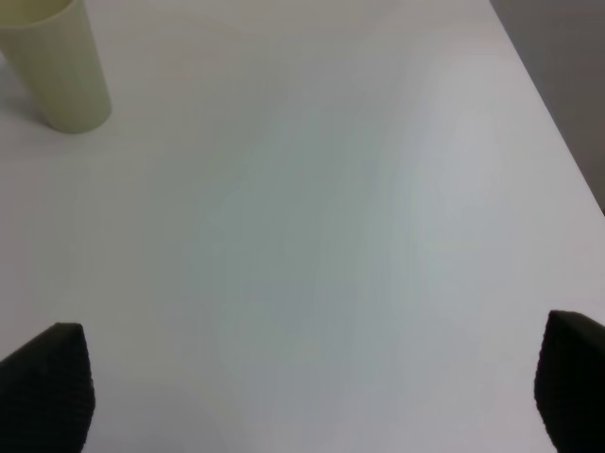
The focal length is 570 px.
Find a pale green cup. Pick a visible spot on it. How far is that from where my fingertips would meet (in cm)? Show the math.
Where the fingertips would meet: pixel (316, 370), depth ≈ 12.0 cm
Pale green cup: pixel (47, 41), depth ≈ 33.7 cm
Forward = object depth − fingertip depth = 33.7 − 12.0 = 21.7 cm
Right of the fingertips ≈ -15.1 cm
Down from the fingertips ≈ -13.7 cm
Distance = √(forward² + right² + down²) = √(21.7² + (-15.1)² + (-13.7)²) = 29.8 cm
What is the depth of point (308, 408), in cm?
31.0
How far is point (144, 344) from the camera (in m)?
0.324
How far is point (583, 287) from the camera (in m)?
0.367
